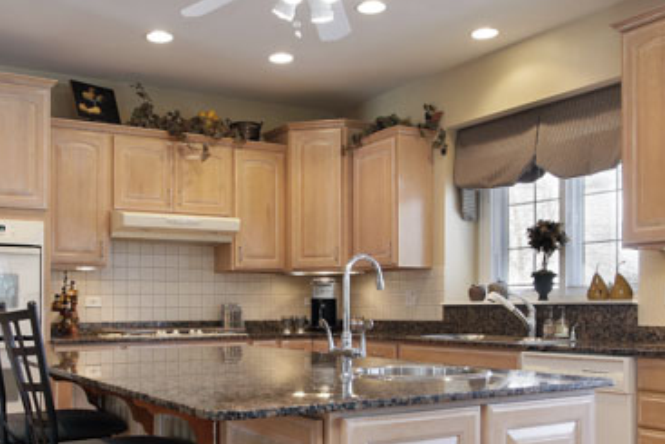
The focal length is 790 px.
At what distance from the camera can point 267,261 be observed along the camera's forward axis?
18.9 feet

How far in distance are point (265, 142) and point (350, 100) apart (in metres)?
0.84

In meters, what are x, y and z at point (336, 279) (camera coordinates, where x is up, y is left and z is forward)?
(-0.47, -0.02, 6.19)

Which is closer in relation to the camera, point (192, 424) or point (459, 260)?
point (192, 424)

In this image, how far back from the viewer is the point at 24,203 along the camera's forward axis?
4555 millimetres

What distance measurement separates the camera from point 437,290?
5415 mm

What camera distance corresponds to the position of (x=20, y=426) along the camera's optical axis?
2672mm

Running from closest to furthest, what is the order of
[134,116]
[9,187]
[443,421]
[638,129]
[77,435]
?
[443,421], [77,435], [638,129], [9,187], [134,116]

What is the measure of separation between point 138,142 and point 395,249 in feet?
6.06

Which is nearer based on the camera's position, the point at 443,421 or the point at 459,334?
the point at 443,421

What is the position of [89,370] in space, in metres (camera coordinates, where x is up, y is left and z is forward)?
(-0.50, 0.81, 2.55)

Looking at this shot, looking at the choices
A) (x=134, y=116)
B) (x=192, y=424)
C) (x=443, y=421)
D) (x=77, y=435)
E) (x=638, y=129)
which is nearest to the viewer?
(x=443, y=421)

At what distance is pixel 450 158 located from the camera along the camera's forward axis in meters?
5.48

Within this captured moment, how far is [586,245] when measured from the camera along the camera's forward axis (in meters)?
4.70

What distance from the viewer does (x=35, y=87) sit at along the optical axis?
15.4 feet

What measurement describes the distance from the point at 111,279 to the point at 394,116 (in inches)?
89.0

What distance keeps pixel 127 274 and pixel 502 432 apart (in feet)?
13.2

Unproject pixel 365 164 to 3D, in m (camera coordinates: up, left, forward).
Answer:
(0.39, -0.22, 5.68)

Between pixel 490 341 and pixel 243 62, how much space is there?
2.44 m

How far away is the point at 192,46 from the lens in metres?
4.94

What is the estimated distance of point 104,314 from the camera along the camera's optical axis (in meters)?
5.32

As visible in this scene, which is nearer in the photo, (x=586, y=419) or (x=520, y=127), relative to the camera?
(x=586, y=419)

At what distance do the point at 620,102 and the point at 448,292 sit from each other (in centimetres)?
165
